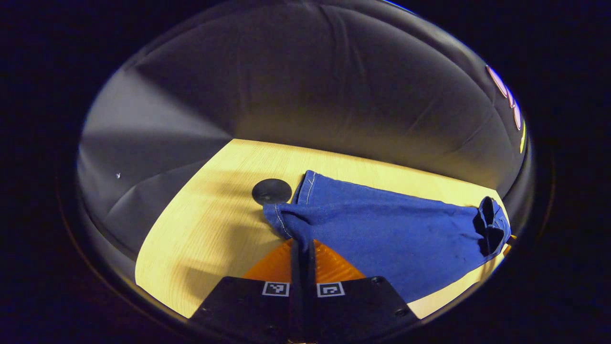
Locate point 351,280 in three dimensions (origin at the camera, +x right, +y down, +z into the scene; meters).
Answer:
(0.027, 0.070, 0.066)

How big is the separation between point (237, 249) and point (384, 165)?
28.6cm

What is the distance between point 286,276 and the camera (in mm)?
73

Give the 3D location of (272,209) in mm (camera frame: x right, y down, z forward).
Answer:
(-37, 44, 165)

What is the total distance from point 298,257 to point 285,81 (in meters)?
0.215

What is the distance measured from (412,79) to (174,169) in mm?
437

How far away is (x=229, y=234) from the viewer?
14.6 cm

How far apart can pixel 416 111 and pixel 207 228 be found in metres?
0.327

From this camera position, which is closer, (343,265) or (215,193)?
(343,265)

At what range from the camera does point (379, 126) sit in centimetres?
20.1

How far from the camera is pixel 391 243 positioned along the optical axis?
14.8 centimetres

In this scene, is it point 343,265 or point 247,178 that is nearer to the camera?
point 343,265

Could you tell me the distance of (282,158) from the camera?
252mm

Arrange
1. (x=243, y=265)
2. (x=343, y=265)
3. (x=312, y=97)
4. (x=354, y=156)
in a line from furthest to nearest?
(x=354, y=156)
(x=312, y=97)
(x=243, y=265)
(x=343, y=265)

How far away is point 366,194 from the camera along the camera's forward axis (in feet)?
0.665

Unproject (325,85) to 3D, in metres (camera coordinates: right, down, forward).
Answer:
(0.025, -0.126, 0.158)

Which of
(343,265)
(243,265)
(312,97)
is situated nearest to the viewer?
(343,265)

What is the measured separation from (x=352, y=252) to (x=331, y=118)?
0.199 meters

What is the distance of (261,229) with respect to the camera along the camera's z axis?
15.7 cm

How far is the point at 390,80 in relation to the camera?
0.130 m

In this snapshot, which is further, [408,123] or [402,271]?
[408,123]

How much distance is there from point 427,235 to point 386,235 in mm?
82

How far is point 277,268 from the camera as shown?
83mm
